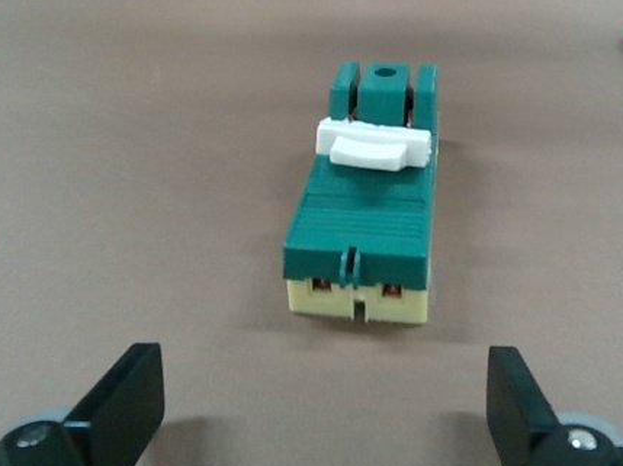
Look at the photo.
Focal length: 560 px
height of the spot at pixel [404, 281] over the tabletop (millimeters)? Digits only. 20
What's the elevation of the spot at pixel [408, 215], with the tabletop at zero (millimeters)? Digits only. 29
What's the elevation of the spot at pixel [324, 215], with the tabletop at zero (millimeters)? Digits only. 29
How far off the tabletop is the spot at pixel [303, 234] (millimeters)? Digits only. 29
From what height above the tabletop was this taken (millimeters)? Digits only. 136
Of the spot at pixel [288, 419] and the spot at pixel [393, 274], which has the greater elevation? spot at pixel [393, 274]
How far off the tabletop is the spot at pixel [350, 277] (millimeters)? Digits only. 22
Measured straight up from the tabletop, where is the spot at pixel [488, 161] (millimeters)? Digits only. 0
